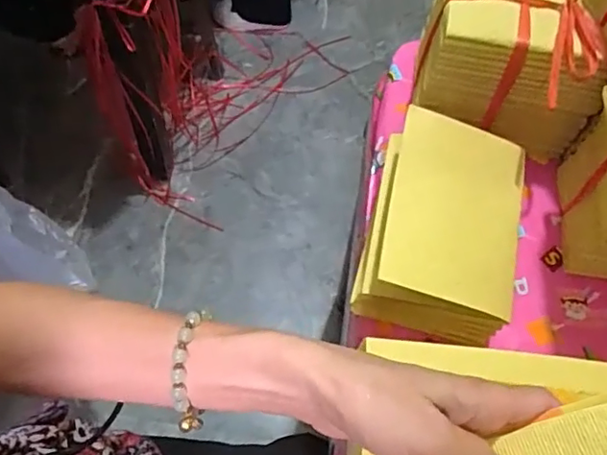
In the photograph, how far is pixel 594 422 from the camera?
275mm

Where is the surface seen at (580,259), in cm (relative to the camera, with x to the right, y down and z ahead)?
(25.1, 2.9, 50.8)

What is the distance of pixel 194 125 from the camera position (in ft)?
4.838

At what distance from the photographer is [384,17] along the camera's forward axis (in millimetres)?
1675

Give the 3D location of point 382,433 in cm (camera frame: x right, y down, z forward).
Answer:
(3.6, 9.4, 25.6)

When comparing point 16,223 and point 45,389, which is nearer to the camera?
point 45,389

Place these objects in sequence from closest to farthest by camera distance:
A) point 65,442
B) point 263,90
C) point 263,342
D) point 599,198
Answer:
point 263,342 → point 599,198 → point 65,442 → point 263,90

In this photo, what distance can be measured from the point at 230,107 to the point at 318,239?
449 millimetres

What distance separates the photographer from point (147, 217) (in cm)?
138.3

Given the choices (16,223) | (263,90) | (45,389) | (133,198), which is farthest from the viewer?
(263,90)

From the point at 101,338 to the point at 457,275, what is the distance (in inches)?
10.12

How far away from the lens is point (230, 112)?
4.989 feet

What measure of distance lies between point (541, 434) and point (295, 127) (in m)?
1.296

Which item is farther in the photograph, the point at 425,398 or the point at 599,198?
the point at 599,198

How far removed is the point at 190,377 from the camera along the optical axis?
11.87 inches

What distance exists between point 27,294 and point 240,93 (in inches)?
51.01

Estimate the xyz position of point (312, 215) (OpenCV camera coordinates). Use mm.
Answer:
(23, -30, 1406)

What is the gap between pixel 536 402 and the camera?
0.941ft

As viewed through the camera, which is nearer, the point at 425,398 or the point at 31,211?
the point at 425,398

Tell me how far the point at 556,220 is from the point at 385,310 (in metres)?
0.216

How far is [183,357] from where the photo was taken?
0.982 feet

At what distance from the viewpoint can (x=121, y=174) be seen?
1.459m

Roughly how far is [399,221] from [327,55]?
4.263 ft
